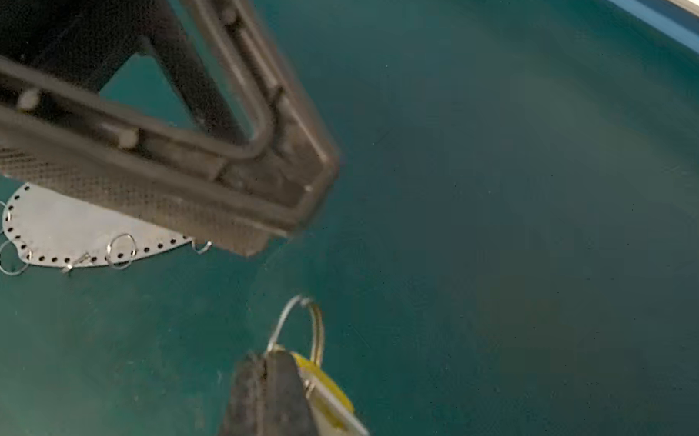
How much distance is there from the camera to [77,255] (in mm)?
364

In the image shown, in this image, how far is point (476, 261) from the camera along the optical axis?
1.312 ft

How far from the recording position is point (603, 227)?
0.423 m

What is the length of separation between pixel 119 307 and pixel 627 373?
0.320 meters

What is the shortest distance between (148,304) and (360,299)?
144 mm

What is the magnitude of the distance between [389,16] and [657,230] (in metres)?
0.274

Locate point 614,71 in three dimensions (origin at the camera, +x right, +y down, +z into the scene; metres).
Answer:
(0.236, -0.129, 0.499)

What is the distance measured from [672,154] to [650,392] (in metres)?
0.184

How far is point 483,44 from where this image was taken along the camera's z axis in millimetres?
505

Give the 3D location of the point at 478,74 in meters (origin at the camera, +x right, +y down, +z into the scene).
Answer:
(0.116, -0.126, 0.485)

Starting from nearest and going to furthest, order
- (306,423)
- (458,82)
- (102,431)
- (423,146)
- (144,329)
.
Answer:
1. (306,423)
2. (102,431)
3. (144,329)
4. (423,146)
5. (458,82)

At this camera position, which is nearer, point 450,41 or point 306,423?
point 306,423

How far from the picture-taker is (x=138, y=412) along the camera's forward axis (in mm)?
330

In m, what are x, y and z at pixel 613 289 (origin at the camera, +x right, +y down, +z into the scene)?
(0.171, 0.037, 0.401)

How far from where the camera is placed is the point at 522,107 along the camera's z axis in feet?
1.543

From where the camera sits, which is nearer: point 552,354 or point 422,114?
point 552,354

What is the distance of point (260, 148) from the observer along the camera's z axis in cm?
8.3

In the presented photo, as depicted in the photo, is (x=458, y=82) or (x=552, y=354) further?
(x=458, y=82)

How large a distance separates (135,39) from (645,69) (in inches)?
19.82

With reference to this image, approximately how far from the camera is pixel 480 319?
38.1 centimetres

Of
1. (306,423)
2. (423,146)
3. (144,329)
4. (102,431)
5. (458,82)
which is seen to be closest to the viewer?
(306,423)

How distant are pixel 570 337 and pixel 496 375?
5.5 cm

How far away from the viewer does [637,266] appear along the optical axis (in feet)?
1.346
